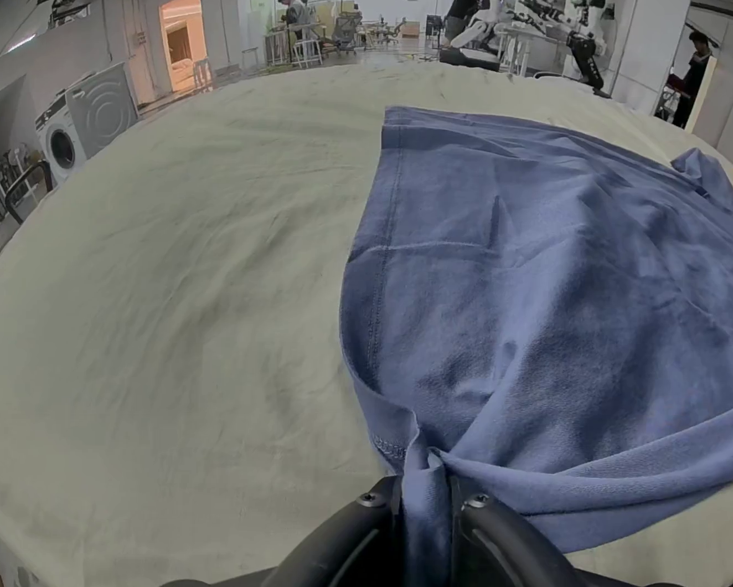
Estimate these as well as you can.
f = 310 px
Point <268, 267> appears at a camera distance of 17.7 cm.
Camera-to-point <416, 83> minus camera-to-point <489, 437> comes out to 40.0 cm.
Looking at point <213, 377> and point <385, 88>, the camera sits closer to point <213, 377>.
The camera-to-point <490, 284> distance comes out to 18.3 cm.
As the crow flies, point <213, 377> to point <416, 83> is 60.2 cm.
